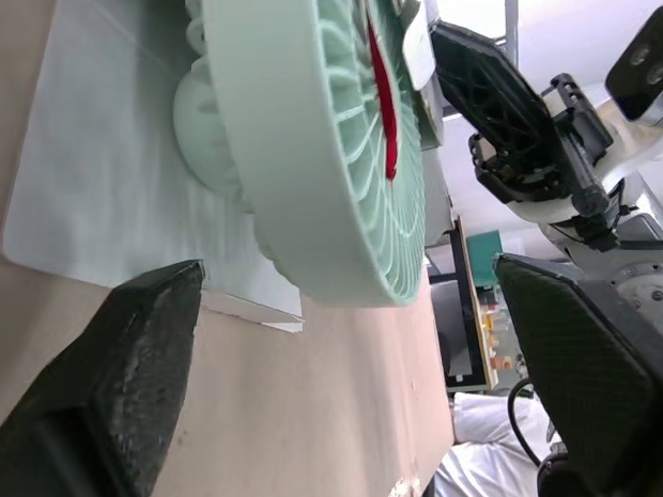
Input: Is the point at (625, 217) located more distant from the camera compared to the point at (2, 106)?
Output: yep
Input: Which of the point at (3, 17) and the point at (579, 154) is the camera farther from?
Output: point at (579, 154)
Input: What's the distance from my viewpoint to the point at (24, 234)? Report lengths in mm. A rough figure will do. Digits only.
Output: 88
